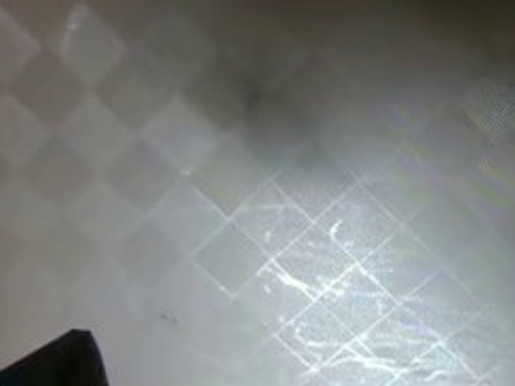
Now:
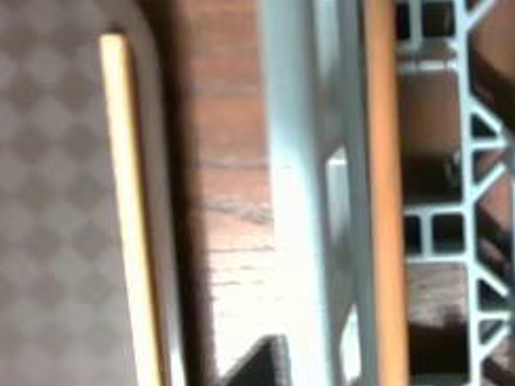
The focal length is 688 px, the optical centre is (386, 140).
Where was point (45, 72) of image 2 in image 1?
out of view
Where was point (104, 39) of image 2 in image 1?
out of view
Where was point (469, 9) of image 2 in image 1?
out of view
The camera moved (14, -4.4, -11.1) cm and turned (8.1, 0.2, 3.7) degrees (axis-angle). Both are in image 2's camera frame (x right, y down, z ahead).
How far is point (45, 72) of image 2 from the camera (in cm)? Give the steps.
Match in image 1: out of view, so can't triangulate
Estimated depth ≈ 23.4 cm
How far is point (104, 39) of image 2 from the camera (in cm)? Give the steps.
Match in image 1: out of view, so can't triangulate
Estimated depth ≈ 22.9 cm
